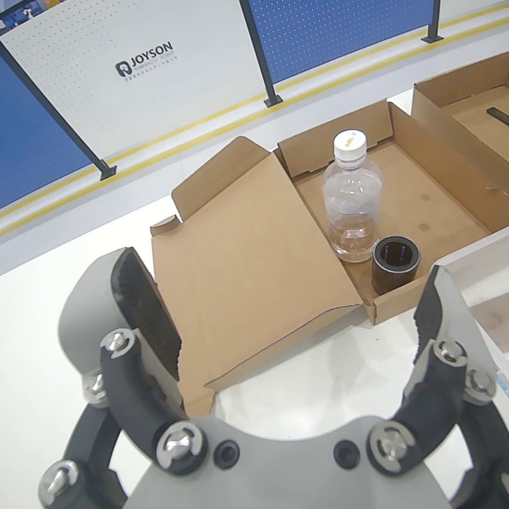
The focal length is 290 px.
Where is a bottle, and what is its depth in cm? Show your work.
Position in the image: (352, 187)
Edge pixels: (323, 194), (380, 198)
Size in pixels = sqrt((380 - 323)**2 + (198 - 194)**2) = 57 px
Actual size ~ 6.1 cm
Depth = focal length * actual size / size in pixels = 290 * 6.1 / 57 = 31.0 cm
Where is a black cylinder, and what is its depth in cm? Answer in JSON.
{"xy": [394, 255], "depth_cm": 33.8}
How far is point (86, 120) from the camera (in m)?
2.01
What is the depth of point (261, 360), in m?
0.30
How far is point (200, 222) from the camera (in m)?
0.49
